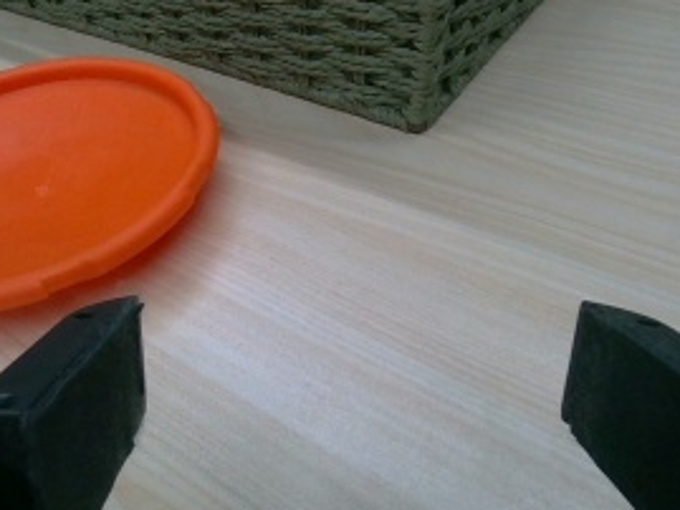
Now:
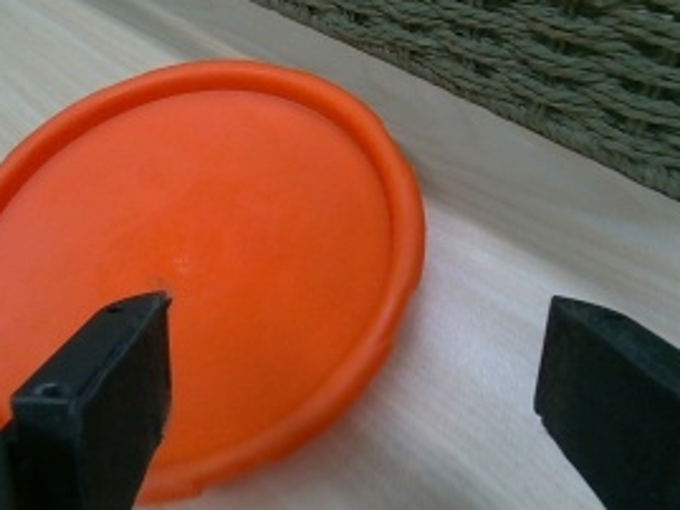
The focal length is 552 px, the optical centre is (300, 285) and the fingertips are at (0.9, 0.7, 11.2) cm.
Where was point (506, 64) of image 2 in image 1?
[278, 51]
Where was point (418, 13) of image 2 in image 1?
[217, 24]
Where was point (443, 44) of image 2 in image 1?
[237, 44]
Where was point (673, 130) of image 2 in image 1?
[379, 76]
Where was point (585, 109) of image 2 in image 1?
[329, 73]
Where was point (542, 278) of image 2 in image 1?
[310, 176]
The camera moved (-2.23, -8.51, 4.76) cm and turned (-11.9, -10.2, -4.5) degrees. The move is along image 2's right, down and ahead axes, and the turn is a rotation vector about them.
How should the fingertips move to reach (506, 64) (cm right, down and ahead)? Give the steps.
Match in image 1: (278, 51)
Lens distortion: small
Without the rotation = (278, 51) rotated by (11.9, 10.2, 4.5) degrees = (406, -101)
Parallax in y = -101 - 64 = -165 px
Pixels from centre = -101 - 285 = -386 px
Depth = (focal length * move down - pixels from centre * move ahead) / parallax = (552 * (-8.51) - (-386) * 4.76) / (-165) = (-4697.52 - (-1837.36)) / (-165) = -2860.16 / (-165) = 17.3 cm
Right of the camera = (x - centre x) * depth / focal length = (506 - 300) * 17.3 / 552 = 6.5 cm
Down from the camera = (y - centre y) * depth / focal length = (64 - 285) * 17.3 / 552 = -6.9 cm
Offset = (right, down, depth) - fingertips = (6.5, -6.9, 17.3) - (0.9, 0.7, 11.2) = (5.6, -7.6, 6.1) cm
Between the fingers? no
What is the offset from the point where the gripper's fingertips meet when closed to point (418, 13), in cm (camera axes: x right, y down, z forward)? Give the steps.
Match in image 1: (217, 24)
Lens distortion: small
Without the rotation = (217, 24) rotated by (11.9, 10.2, 4.5) degrees = (340, -134)
Parallax in y = -134 - 13 = -147 px
Pixels from centre = -134 - 285 = -419 px
Depth = (focal length * move down - pixels from centre * move ahead) / parallax = (552 * (-8.51) - (-419) * 4.76) / (-147) = (-4697.52 - (-1994.44)) / (-147) = -2703.08 / (-147) = 18.4 cm
Right of the camera = (x - centre x) * depth / focal length = (418 - 300) * 18.4 / 552 = 3.9 cm
Down from the camera = (y - centre y) * depth / focal length = (13 - 285) * 18.4 / 552 = -9.1 cm
Offset = (right, down, depth) - fingertips = (3.9, -9.1, 18.4) - (0.9, 0.7, 11.2) = (3.0, -9.8, 7.2) cm
Between the fingers? no
